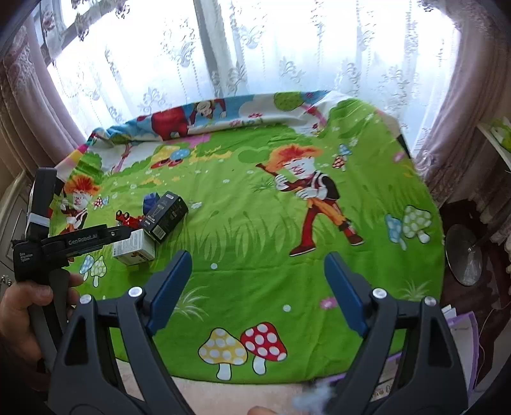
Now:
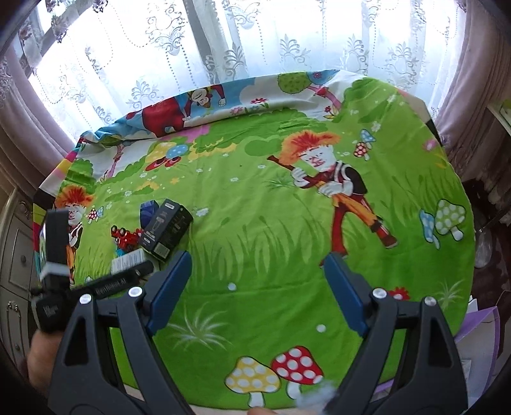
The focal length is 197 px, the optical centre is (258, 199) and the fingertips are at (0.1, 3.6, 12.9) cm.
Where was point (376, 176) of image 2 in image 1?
[350, 185]
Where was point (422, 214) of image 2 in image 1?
[388, 218]
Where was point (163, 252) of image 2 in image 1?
[160, 234]
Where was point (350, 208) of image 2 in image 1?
[322, 210]
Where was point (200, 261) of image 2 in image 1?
[190, 244]
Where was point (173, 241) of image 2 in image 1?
[170, 226]
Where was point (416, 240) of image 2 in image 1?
[382, 240]
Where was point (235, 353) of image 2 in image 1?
[210, 324]
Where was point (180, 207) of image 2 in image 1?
[178, 197]
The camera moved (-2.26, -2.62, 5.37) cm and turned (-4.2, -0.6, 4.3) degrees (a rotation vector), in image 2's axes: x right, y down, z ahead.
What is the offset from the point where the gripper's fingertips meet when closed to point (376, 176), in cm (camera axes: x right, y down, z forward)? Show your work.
Match in image 1: (350, 185)
Lens distortion: too large to triangulate
Estimated depth ≈ 27.9 cm
Right of the camera ≈ 19.3 cm
Down from the camera ≈ -3.7 cm
Offset = (right, down, depth) − fingertips = (19.3, -3.7, 27.9) − (0.1, 3.6, 12.9) = (19.2, -7.3, 15.0) cm
Between the fingers? no
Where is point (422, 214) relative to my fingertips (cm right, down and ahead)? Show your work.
Match in image 1: (388, 218)
Lens distortion: too large to triangulate
Estimated depth ≈ 20.7 cm
Right of the camera ≈ 23.2 cm
Down from the camera ≈ 2.2 cm
Offset = (right, down, depth) − fingertips = (23.2, 2.2, 20.7) − (0.1, 3.6, 12.9) = (23.1, -1.4, 7.8) cm
Between the fingers? no
